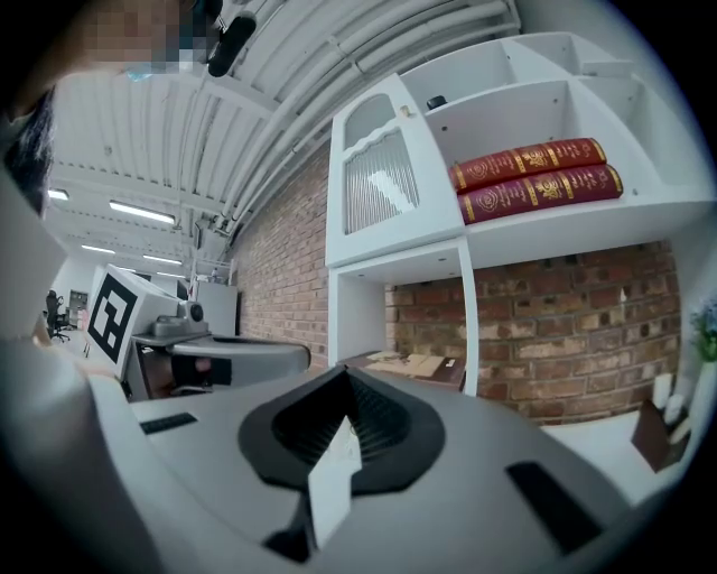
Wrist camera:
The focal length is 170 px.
How far off is the surface at column 418, row 307 from whoever took this picture? Use cm. Number only.
55.2
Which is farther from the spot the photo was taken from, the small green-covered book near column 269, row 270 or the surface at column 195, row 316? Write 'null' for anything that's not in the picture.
null
